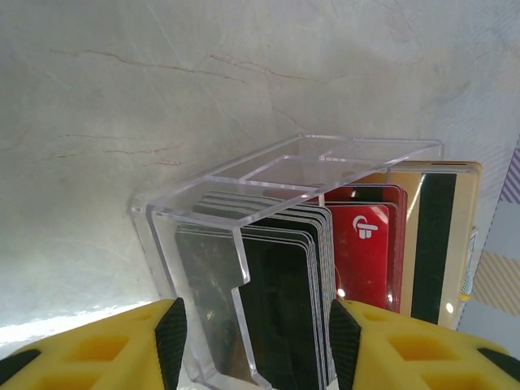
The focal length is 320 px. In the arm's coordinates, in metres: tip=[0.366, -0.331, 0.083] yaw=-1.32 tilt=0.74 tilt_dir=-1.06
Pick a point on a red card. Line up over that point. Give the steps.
Red card: at (366, 253)
Where the gripper would land: (170, 254)
Offset right in the picture ≈ 0.065 m
Offset up in the picture ≈ -0.002 m
Picture right, in the arm's axes = (cos(yaw), sin(yaw)) = (cos(-1.32), sin(-1.32)) = (0.248, -0.969)
Picture up, in the arm's axes = (-sin(yaw), cos(yaw)) = (0.969, 0.248)
Move = offset right × picture right + offset up × picture up = 0.065 × (0.248, -0.969) + (-0.002) × (0.969, 0.248) = (0.014, -0.063) m
Target = tip + move = (0.366, -0.331) + (0.014, -0.063) = (0.380, -0.394) m
Distance to move = √(0.014² + (-0.063)²) = 0.065 m
Lined up before moving (within 0.02 m)? 0.065 ≥ 0.02, so no
